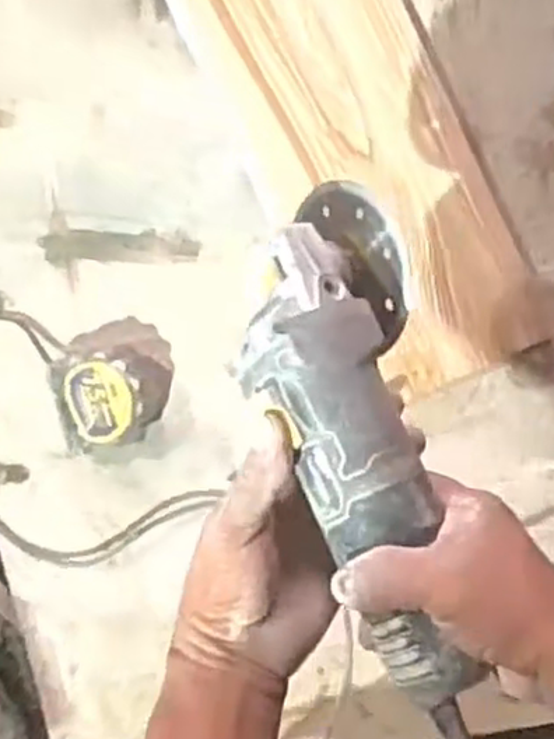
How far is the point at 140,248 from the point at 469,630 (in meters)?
0.477

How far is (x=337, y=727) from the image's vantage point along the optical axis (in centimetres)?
80.5

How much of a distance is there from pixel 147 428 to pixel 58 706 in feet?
0.970

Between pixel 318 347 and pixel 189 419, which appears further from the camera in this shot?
pixel 189 419

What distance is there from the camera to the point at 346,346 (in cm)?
45.6

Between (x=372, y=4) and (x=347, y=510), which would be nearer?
(x=347, y=510)

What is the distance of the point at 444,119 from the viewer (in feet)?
2.307

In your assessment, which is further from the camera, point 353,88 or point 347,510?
point 353,88

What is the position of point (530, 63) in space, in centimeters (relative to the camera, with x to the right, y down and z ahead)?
(20.5, -24.8, 69.4)

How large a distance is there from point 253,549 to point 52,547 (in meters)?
0.440

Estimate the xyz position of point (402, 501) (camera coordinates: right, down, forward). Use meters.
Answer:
(0.062, 0.065, 0.441)

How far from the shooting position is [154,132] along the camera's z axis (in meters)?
0.760

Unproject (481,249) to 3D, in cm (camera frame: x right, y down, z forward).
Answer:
(16.9, -9.9, 71.8)

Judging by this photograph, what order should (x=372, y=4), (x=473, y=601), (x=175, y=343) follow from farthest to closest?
(x=175, y=343), (x=372, y=4), (x=473, y=601)

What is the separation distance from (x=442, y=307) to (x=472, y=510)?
311 millimetres

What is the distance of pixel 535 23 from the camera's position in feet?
2.257

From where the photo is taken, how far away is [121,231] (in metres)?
0.777

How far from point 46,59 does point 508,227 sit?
0.410 m

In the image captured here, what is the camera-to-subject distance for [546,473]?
0.751m

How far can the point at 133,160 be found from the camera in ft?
2.524

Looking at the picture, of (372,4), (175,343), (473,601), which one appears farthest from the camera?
(175,343)

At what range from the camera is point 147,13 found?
738mm

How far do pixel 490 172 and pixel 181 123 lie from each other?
261 mm
